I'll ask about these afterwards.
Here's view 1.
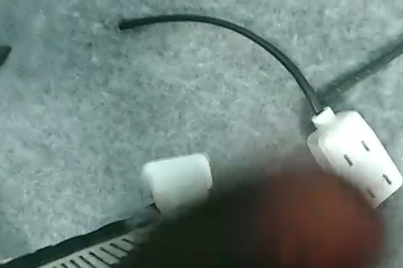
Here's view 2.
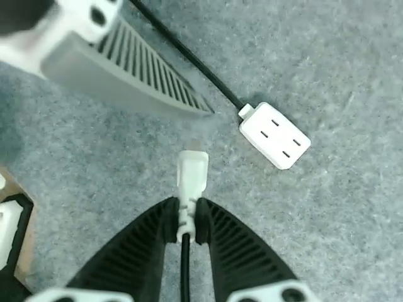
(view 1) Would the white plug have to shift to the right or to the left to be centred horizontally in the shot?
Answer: Left.
